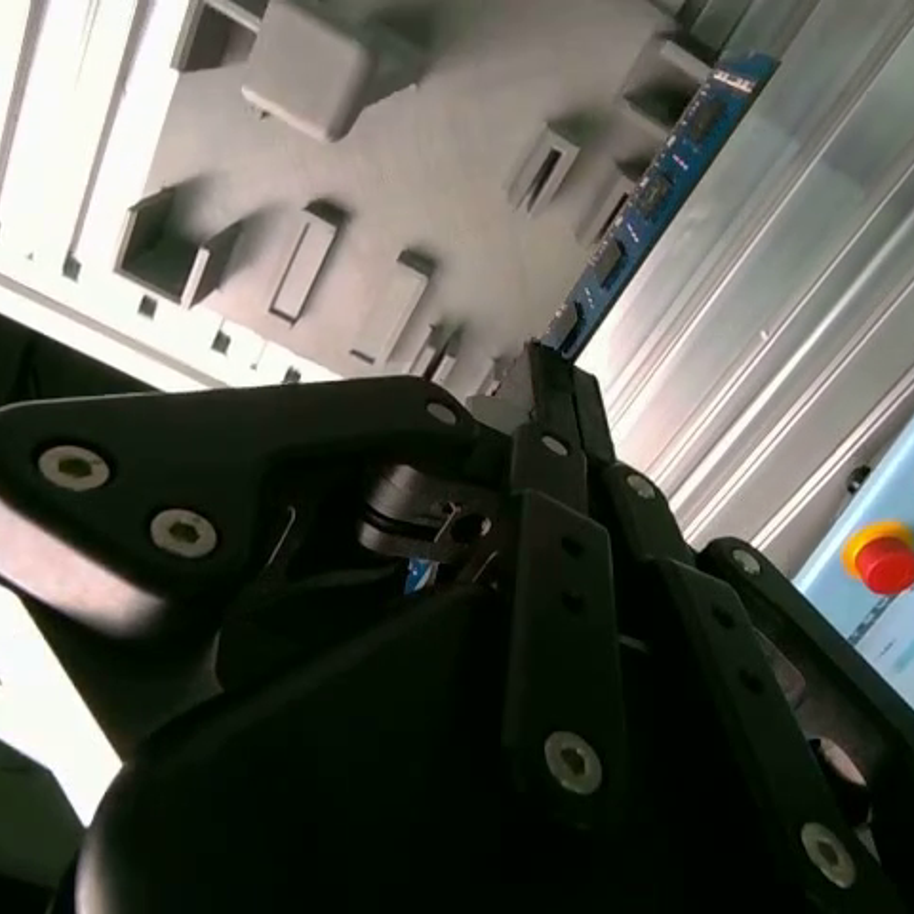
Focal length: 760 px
gripper opening for the red button at x=888, y=562: 2.9 cm
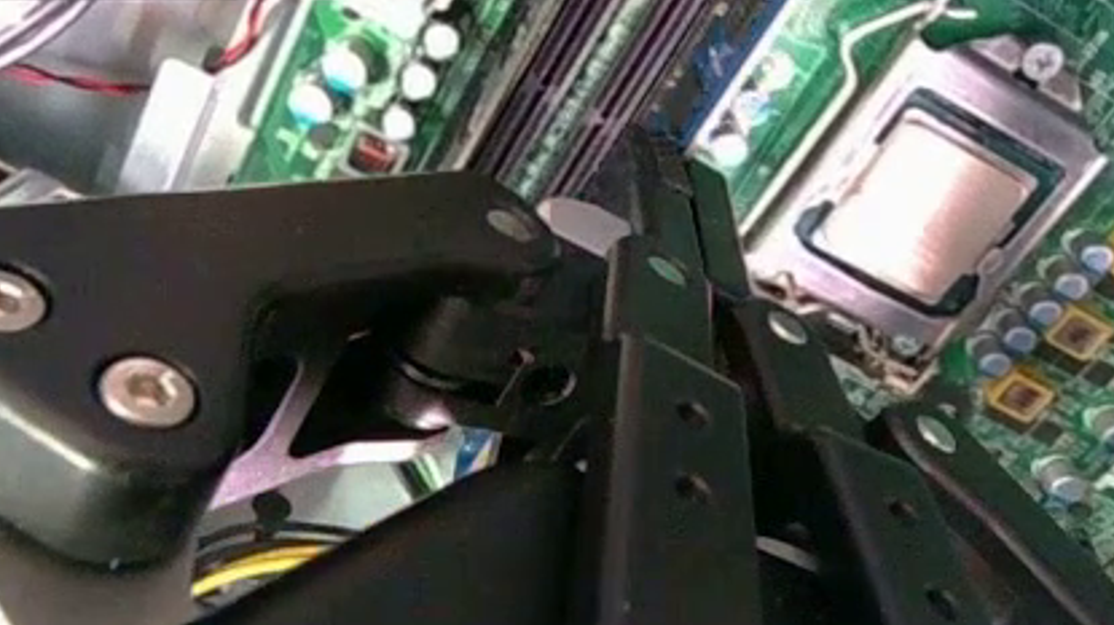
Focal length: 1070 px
gripper opening for the CPU socket at x=951, y=164: 5.7 cm
